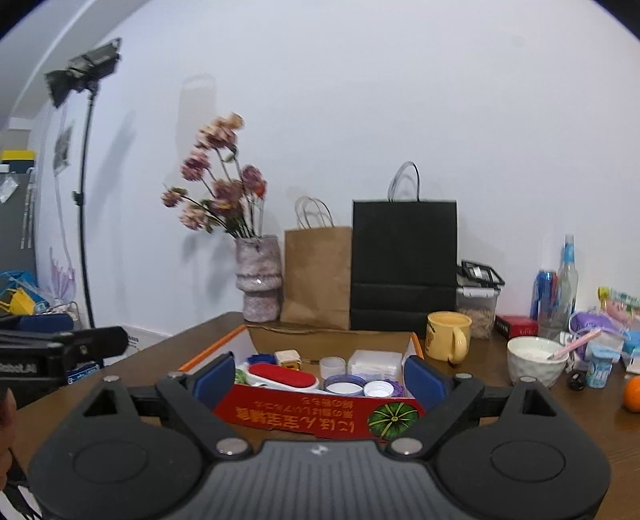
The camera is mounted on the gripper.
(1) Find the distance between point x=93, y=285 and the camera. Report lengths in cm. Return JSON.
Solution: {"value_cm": 130.8}
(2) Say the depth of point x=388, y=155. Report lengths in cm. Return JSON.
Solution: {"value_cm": 72.5}
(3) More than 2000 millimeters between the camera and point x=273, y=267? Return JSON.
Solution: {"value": false}
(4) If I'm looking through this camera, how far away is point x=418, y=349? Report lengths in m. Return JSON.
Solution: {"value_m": 0.438}
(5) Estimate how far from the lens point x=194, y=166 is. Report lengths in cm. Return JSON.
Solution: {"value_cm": 64.7}
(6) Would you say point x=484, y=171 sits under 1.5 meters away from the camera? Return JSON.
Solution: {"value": true}
